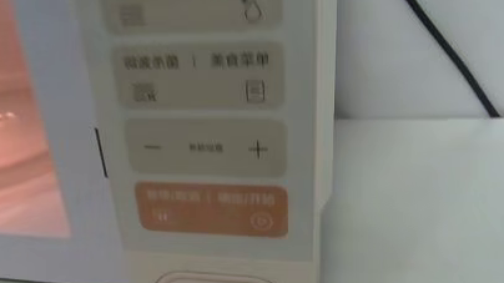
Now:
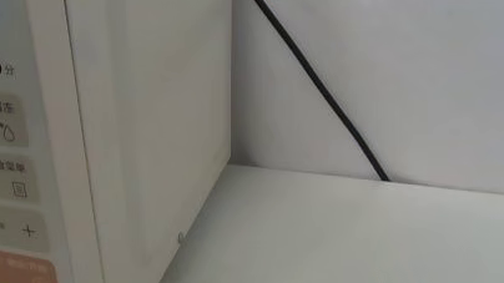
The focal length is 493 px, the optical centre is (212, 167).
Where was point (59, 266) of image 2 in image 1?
[293, 192]
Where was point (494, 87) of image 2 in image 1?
out of view
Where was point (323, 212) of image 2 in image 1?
[447, 153]
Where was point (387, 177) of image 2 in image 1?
[497, 113]
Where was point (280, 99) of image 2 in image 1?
[377, 38]
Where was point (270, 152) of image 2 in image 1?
[364, 101]
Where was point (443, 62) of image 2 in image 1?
out of view
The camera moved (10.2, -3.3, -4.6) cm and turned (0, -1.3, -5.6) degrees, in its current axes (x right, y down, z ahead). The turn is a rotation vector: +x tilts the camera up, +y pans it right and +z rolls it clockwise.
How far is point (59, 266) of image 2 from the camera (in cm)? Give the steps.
Match in image 1: (293, 192)
Lens distortion: small
With the camera's turn undone = (293, 192) rotated by (0, 1.3, 5.6) degrees = (302, 200)
Disparity in x = 302 − 59 = 243 px
Pixels from centre = 302 − 212 = 90 px
Depth = (focal length × move right − pixels from centre × move ahead) / disparity = (493 × 10.2 − 90 × (-4.6)) / 243 = (5028.6 − (-414)) / 243 = 5442.6 / 243 = 22.4 cm
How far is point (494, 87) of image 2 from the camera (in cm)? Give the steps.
Match in image 1: out of view, so can't triangulate
Depth ≈ 41.6 cm
